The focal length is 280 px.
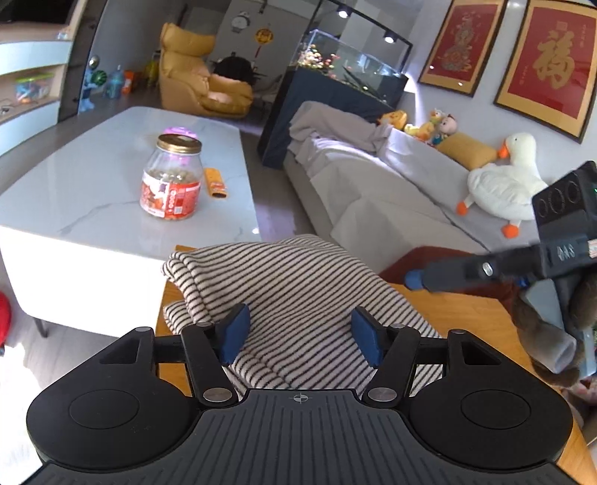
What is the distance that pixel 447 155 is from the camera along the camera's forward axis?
148.7cm

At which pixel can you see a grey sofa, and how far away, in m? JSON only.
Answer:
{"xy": [373, 179], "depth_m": 1.221}

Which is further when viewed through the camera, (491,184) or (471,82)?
(471,82)

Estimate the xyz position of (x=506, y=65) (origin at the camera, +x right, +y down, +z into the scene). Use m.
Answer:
(1.342, -1.184, 1.142)

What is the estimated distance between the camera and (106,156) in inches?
22.96

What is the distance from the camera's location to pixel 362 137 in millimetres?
1953

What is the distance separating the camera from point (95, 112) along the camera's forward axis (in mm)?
2029

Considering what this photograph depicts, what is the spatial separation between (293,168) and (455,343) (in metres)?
1.936

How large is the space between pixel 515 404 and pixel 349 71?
2498 millimetres

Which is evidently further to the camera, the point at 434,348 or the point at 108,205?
the point at 108,205

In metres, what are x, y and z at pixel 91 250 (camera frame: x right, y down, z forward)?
(-0.326, 0.005, 0.348)

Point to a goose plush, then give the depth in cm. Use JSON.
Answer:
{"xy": [504, 183], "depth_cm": 100.8}

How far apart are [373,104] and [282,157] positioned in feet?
2.955

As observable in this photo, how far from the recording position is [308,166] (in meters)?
1.585

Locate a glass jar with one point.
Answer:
(172, 179)

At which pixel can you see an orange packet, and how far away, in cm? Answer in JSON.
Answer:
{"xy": [215, 183], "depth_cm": 65.3}

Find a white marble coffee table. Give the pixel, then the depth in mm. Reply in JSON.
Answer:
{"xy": [93, 194], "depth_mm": 444}

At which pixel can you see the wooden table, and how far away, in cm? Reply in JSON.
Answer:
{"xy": [466, 317], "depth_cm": 36.3}

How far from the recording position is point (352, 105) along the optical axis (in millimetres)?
2042

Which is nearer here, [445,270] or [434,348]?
[434,348]

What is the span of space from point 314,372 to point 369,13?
4127 mm

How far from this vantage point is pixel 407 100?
2.087 meters

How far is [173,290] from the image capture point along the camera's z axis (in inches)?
8.36
